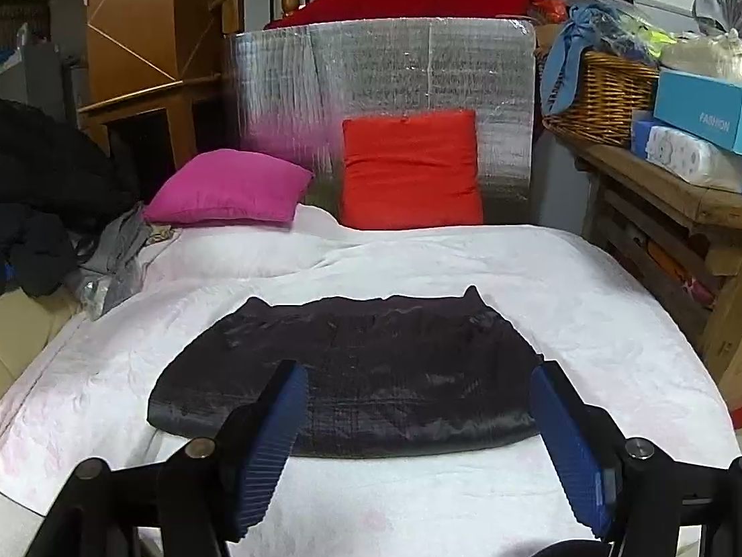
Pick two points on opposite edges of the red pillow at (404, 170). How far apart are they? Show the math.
Real span ≈ 39.1 cm
Endpoints: (344, 174), (477, 166)
Apparent span = sqrt((477 - 344)^2 + (174 - 166)^2) = 133 px
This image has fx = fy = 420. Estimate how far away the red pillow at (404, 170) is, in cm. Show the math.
Depth = focal length * real span / apparent span = 420 * 39.1 / 133 = 123.5 cm
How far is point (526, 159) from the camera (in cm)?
128.2
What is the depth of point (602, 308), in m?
0.726
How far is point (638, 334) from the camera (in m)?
0.643
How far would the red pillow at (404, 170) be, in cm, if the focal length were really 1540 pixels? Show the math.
Depth = focal length * real span / apparent span = 1540 * 39.1 / 133 = 452.7 cm
